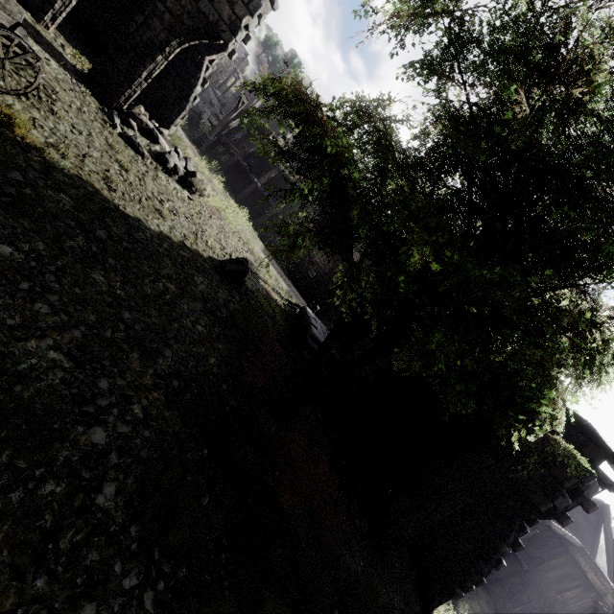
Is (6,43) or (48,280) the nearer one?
(48,280)

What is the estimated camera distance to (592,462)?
7.39 metres

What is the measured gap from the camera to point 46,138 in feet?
22.8

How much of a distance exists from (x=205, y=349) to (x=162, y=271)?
2366 mm

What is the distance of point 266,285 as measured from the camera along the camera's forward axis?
15.8 meters

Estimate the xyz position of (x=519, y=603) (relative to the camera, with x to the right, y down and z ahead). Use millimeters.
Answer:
(11378, 15898, 16438)

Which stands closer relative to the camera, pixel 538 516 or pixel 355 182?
pixel 355 182

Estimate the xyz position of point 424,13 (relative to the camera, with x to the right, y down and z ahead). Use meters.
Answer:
(1.80, -4.48, 4.70)

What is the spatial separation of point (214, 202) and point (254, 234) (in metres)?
5.71

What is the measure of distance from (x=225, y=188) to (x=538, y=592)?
3061 centimetres

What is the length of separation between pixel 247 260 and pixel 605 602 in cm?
2309

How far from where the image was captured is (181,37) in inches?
399

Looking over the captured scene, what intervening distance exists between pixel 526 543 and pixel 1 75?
30.0 metres

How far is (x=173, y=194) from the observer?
11.6m

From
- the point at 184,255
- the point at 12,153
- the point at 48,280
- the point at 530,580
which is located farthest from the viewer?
the point at 530,580

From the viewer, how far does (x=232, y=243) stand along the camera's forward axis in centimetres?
1498

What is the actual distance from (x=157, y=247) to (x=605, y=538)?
31944 mm

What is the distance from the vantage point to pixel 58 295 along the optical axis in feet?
15.9

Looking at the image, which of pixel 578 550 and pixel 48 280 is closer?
pixel 48 280

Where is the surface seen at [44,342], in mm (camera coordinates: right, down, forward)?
(-3636, 485, 4254)

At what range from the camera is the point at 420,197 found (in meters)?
5.12

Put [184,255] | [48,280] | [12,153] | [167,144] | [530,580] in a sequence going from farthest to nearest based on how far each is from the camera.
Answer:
[530,580]
[167,144]
[184,255]
[12,153]
[48,280]

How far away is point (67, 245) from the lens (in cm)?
566
